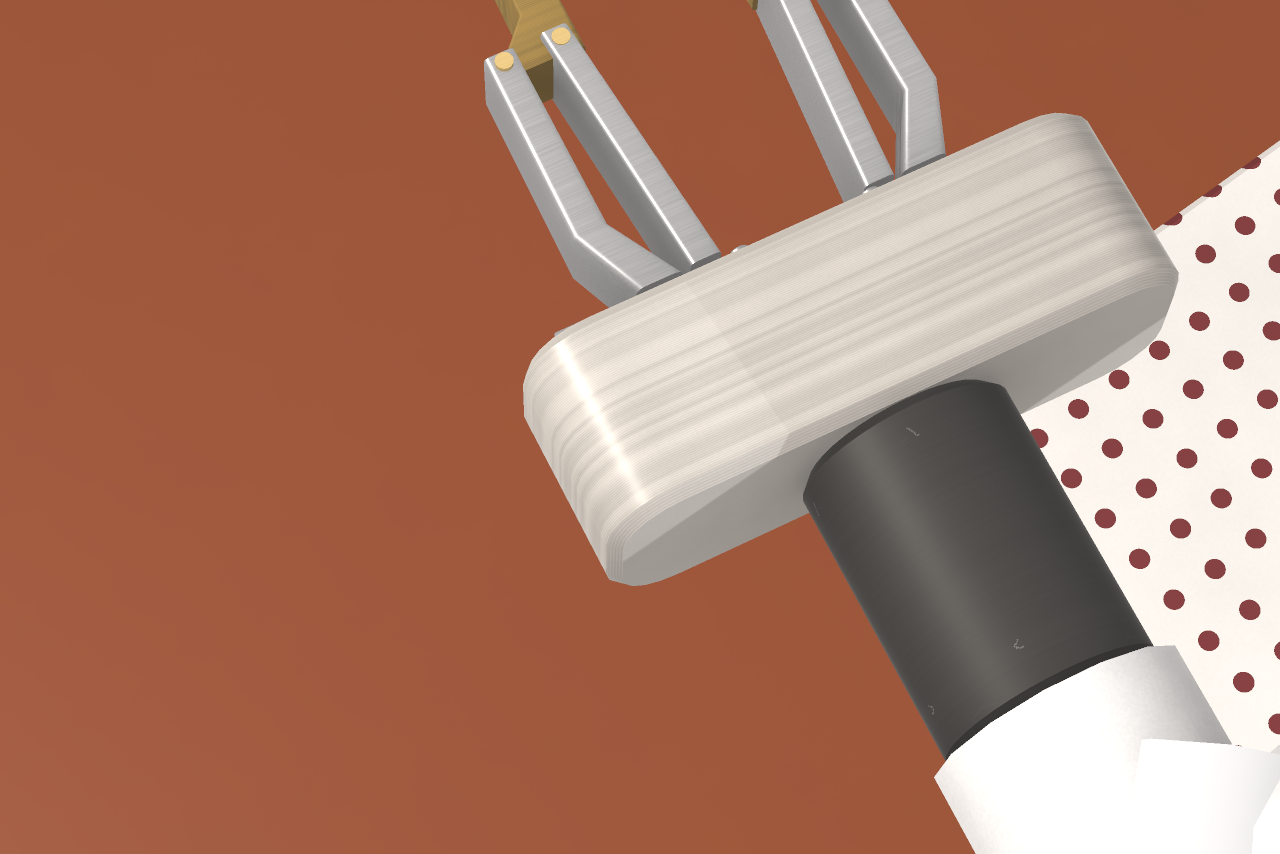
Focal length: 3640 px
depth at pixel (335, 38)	2.06 m
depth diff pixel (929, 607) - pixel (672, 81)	-1.24 m
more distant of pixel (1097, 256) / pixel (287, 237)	pixel (287, 237)
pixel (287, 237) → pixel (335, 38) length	0.13 m
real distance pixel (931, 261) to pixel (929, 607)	0.08 m
